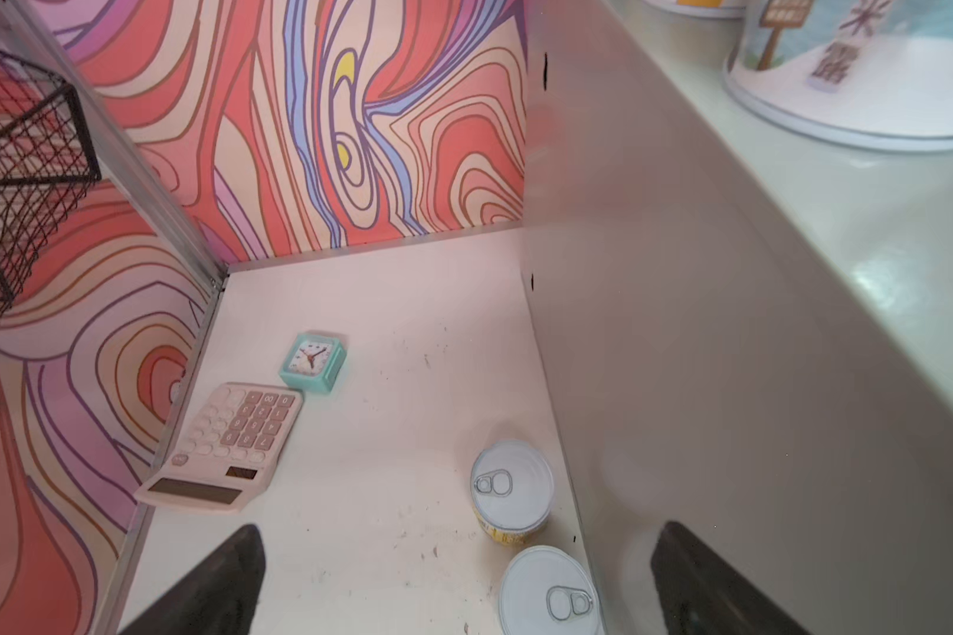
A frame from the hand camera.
Operator: Where does the calculator sit, left or right, with respect to the gripper? Tell me briefly.
Robot: Left.
Operator: Should the hand be moved left or right to match up with the teal clock? Answer in a sentence.
Robot: Pretty sure it's left.
Operator: Is the white can located at x=510, y=484 leftwards compared to the claw? Answer yes or no.
Robot: No.
Operator: How much farther forward along the tool axis is the calculator than the fingertips in cm? Tell me briefly.
Robot: Still 26 centimeters.
